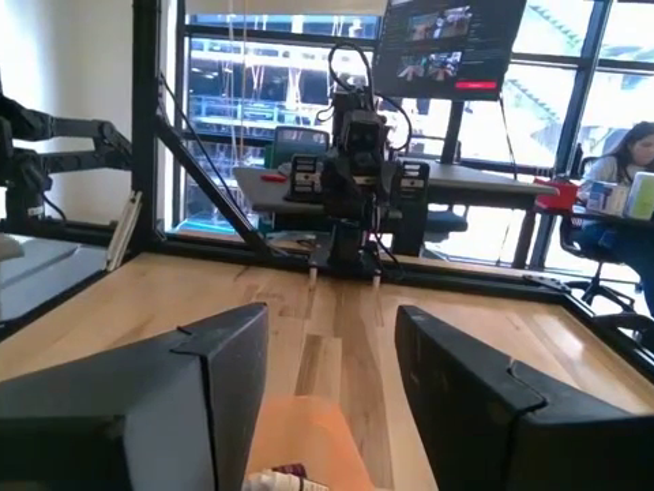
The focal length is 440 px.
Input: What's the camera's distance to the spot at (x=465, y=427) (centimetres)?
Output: Somewhere near 7.4 centimetres.
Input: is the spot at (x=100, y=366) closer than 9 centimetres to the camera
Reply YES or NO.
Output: YES
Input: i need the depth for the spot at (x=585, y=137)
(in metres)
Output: Depth: 3.603 metres.
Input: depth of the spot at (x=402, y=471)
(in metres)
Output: Maybe 0.347 metres.
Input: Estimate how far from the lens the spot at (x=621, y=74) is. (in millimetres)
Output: I'd estimate 3497 millimetres.
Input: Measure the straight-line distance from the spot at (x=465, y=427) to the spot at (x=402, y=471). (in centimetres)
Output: My estimate is 31.1 centimetres.
